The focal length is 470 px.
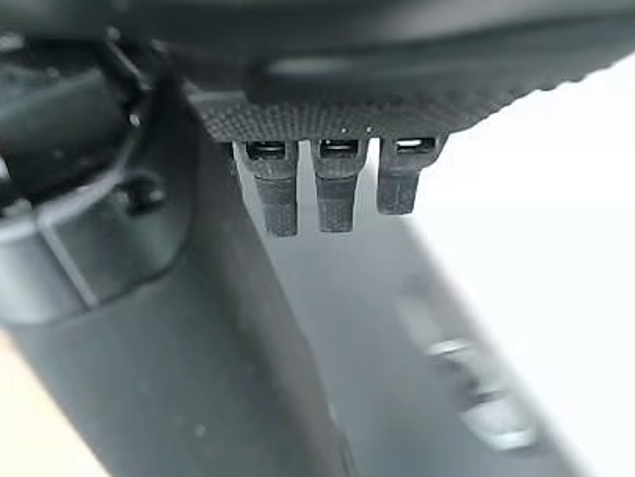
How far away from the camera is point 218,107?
0.074 metres

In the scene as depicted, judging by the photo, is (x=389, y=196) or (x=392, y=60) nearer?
(x=392, y=60)

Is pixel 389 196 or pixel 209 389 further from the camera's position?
pixel 389 196

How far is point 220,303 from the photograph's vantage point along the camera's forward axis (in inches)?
2.48

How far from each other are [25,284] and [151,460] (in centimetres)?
3.3

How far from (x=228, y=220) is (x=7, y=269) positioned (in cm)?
2.8

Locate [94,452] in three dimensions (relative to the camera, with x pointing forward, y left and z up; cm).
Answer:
(6.7, 3.4, -3.3)

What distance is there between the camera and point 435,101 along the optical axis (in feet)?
0.226

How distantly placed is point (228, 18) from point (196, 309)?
35 millimetres

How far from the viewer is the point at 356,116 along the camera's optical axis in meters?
0.080

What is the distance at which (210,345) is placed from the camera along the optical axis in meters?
0.063

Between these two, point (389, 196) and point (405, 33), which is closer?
point (405, 33)

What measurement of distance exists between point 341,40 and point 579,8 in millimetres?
24

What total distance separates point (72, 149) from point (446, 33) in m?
0.043

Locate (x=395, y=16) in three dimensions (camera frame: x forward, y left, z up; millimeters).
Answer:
(50, -7, 22)

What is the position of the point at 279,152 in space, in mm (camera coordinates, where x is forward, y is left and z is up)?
(132, 11, 23)

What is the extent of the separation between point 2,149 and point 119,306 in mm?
22

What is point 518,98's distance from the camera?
0.222ft

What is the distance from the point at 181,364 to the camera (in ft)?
0.204

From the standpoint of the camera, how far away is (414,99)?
0.069 meters

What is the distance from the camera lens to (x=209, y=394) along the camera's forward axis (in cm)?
6.6
